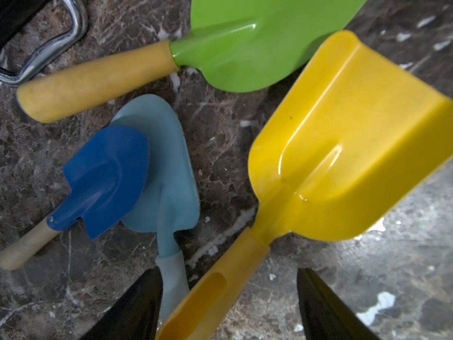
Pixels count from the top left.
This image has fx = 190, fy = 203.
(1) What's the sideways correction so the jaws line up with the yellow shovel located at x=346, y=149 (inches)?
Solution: 2.4 to the right
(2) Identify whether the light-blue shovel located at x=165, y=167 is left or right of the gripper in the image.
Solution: left
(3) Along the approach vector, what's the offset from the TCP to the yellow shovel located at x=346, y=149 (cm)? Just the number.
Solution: 3.1
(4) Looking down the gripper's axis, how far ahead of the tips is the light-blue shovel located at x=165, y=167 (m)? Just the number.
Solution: 0.046
